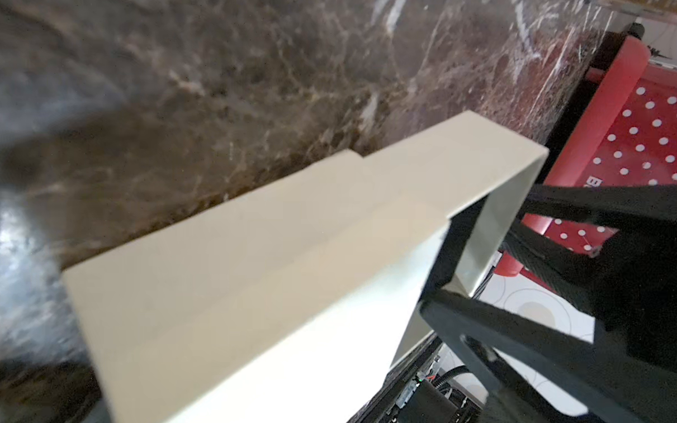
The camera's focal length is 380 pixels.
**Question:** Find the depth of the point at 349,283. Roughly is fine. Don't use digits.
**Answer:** seventy-nine millimetres

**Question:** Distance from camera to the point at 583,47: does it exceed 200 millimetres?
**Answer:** yes

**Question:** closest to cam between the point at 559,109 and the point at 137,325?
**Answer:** the point at 137,325

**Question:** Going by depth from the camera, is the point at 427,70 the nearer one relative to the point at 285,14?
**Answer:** no

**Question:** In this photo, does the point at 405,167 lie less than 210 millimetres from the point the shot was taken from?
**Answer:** yes

